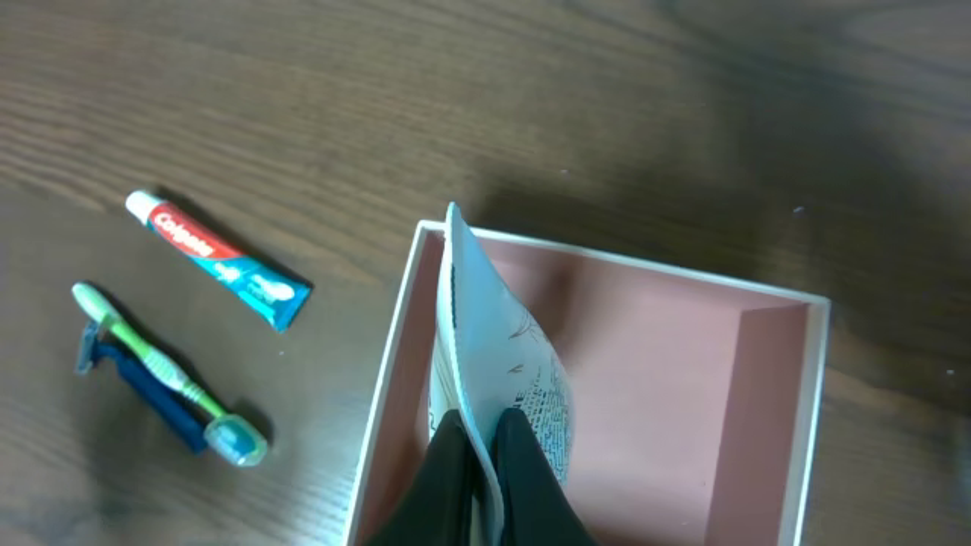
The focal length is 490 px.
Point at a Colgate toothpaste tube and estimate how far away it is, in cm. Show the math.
Location: (270, 293)
Opposite edges: (128, 199), (296, 311)
Size in pixels = √((296 - 128)² + (311 - 199)²) = 202 px
Real size ≈ 14.4 cm
Depth = focal length · real size / size in pixels = 490 · 14.4 / 202 = 34.9 cm
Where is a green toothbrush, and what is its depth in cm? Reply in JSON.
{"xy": [234, 439], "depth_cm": 30.9}
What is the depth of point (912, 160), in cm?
30.6
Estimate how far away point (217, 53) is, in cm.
37.0
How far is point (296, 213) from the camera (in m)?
0.34
